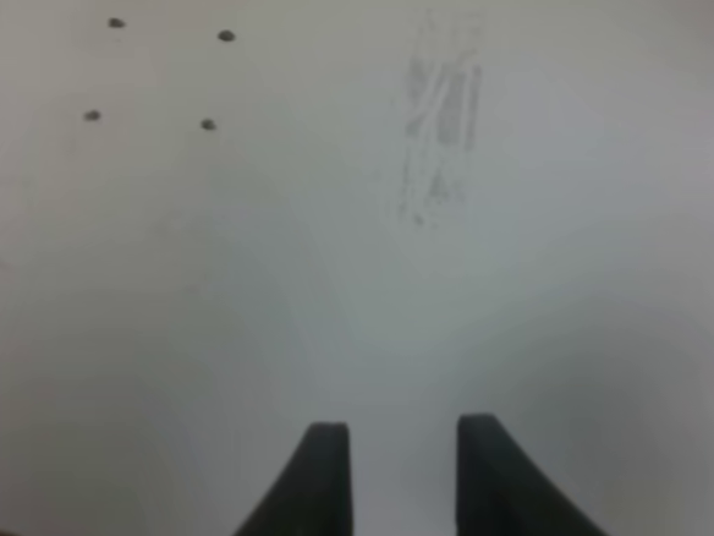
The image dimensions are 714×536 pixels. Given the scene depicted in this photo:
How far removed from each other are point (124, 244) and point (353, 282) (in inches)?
5.10

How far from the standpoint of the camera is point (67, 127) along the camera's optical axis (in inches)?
17.77

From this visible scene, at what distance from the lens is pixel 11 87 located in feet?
1.519

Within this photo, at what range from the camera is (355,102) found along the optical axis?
1.519 feet

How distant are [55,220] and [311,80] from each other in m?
0.173

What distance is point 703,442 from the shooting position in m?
0.378

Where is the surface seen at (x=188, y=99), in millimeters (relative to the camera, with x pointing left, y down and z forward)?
(103, -103, 461)

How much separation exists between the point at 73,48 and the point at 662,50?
14.82 inches

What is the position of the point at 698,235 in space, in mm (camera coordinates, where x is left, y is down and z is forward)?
(-197, -19, 428)

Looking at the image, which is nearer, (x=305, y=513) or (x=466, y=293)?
(x=305, y=513)

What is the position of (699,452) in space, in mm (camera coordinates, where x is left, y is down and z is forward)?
(-173, 93, 375)

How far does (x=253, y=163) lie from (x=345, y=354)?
0.131 m

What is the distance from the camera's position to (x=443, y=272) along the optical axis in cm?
41.5

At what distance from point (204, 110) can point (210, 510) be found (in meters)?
0.235

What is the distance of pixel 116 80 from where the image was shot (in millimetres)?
467

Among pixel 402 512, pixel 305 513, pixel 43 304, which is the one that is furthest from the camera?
pixel 43 304

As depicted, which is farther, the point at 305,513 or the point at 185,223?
the point at 185,223

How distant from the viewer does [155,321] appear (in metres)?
0.399

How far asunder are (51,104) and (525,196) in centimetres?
28.9

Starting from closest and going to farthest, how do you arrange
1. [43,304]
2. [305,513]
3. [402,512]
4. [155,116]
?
1. [305,513]
2. [402,512]
3. [43,304]
4. [155,116]

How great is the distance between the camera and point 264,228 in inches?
16.70

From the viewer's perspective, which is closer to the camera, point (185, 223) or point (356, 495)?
point (356, 495)

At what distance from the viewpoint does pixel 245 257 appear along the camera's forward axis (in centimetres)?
41.6
